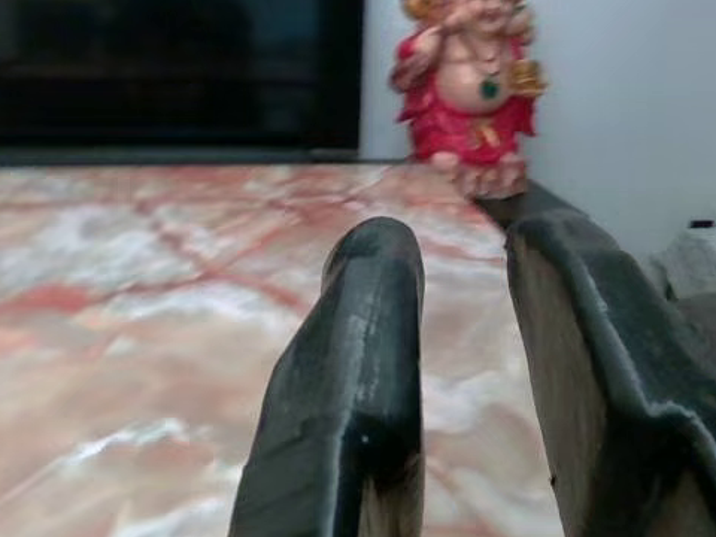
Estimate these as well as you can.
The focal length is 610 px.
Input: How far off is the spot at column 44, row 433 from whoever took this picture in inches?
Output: approx. 13 in
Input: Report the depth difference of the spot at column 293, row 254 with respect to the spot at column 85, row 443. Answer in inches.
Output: approx. 9 in
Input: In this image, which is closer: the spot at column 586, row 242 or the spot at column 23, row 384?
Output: the spot at column 586, row 242
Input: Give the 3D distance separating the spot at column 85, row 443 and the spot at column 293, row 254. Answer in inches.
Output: approx. 11 in
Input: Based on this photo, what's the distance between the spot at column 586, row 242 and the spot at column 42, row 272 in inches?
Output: approx. 21 in
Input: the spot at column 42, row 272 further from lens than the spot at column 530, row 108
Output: nope
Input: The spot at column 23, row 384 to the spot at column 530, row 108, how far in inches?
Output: approx. 45 in
